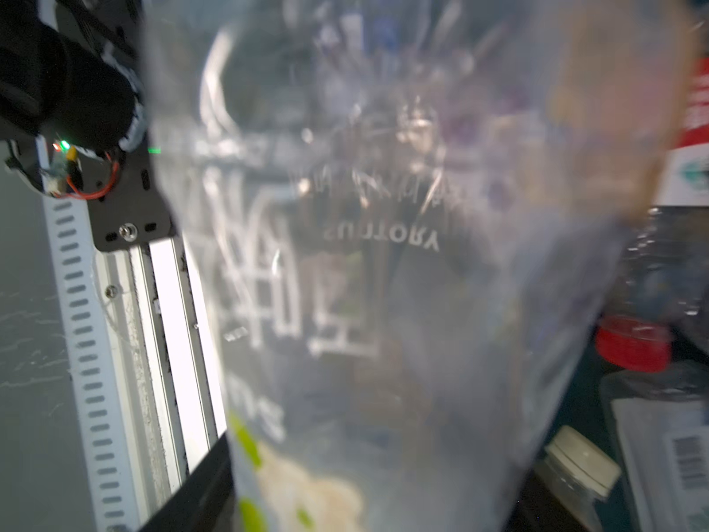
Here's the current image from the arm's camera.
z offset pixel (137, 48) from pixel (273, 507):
15.8 cm.
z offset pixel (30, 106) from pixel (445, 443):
6.2 cm.
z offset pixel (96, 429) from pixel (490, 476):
18.1 cm.
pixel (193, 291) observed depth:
23.5 cm.
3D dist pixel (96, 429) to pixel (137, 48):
29.1 cm.
